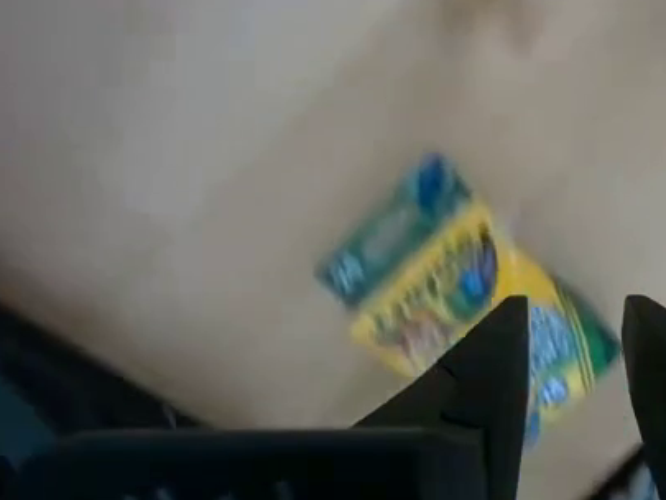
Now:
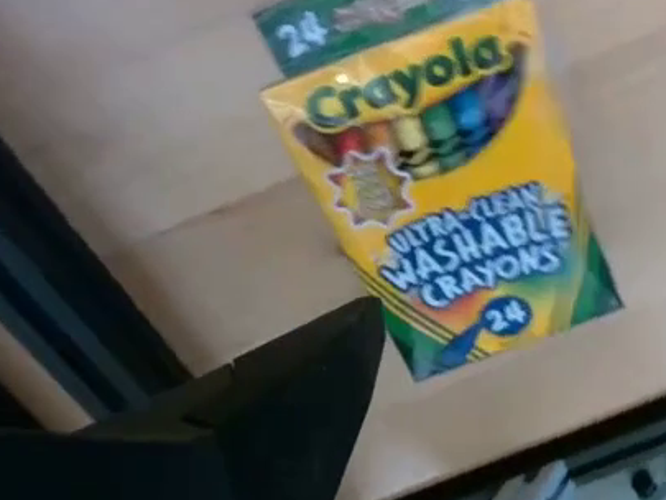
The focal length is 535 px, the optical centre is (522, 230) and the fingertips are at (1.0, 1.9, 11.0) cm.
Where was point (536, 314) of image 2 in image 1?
[571, 384]
